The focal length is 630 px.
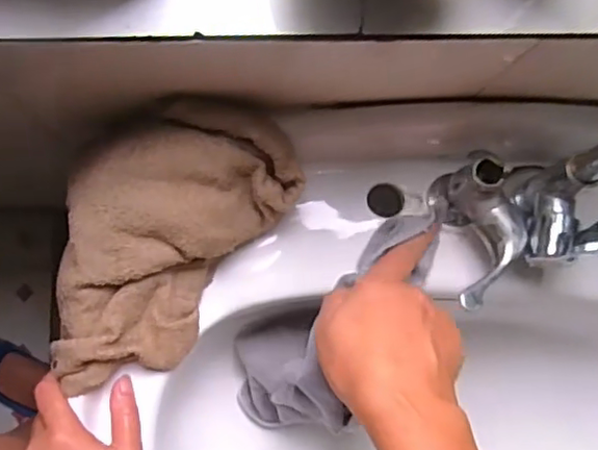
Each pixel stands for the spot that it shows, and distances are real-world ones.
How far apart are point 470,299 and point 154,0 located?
0.261 meters

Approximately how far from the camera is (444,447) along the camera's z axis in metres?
0.357

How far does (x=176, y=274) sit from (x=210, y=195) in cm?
6.5

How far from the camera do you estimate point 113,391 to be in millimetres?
429

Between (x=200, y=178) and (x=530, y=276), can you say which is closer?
(x=200, y=178)

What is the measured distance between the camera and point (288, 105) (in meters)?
0.435

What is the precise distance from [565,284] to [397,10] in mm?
252

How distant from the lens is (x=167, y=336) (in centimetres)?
43.6

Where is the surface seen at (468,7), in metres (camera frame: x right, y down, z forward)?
(0.079, -0.107, 0.339)

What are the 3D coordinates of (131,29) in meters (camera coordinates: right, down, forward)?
(-0.090, -0.102, 0.321)

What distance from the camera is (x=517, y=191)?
1.637 ft

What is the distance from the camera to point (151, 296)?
0.433 meters

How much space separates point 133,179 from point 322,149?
0.458 ft

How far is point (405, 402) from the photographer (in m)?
0.365

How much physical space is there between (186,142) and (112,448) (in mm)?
215

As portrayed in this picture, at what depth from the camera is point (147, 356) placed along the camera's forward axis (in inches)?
16.93

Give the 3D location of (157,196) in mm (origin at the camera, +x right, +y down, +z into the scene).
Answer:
(-97, -19, 408)

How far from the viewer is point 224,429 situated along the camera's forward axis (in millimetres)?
531

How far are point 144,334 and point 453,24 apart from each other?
10.77 inches
